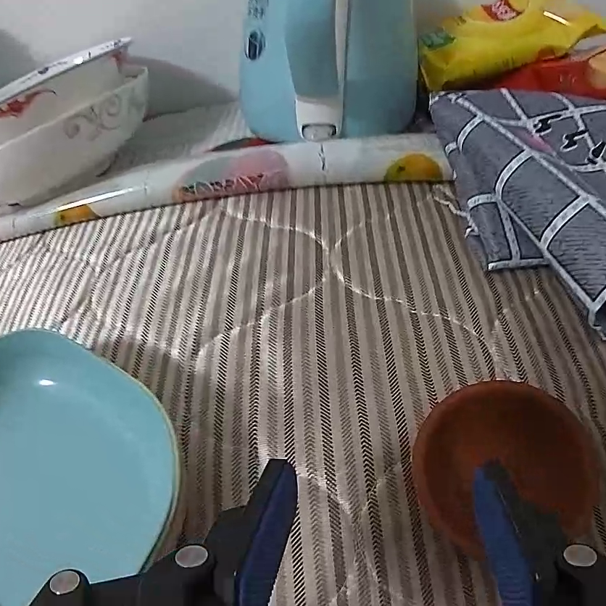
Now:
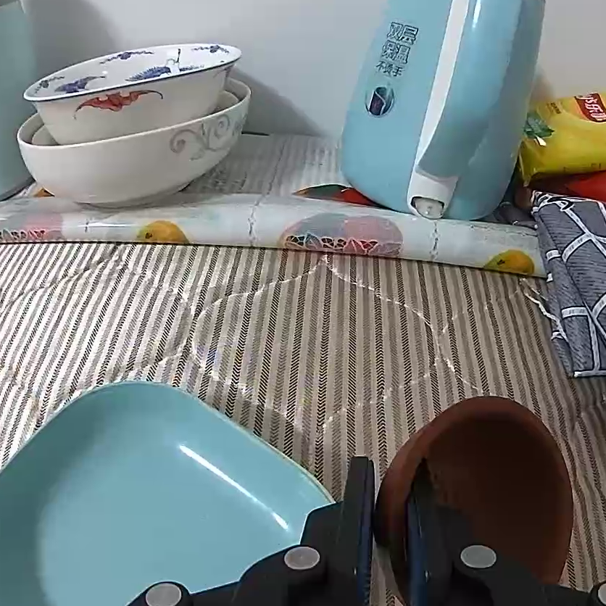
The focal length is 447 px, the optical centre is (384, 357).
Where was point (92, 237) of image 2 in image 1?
[21, 231]
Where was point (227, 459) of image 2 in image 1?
[89, 388]
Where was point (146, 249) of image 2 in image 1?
[65, 231]
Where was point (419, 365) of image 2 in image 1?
[304, 282]
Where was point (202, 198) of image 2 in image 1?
[114, 176]
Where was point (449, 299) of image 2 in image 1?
[345, 215]
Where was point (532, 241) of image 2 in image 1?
[434, 142]
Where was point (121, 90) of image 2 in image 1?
[18, 96]
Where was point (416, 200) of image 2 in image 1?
[305, 128]
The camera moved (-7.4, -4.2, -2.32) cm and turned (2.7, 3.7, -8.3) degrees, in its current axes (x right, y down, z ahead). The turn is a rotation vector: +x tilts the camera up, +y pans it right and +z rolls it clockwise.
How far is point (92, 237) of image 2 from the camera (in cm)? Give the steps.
Same point in image 1: (21, 231)
Lens distortion: too large to triangulate
Estimated depth: about 26.0 cm
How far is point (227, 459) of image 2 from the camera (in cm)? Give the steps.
Same point in image 1: (89, 388)
Lens distortion: too large to triangulate
Estimated depth: about 17.9 cm
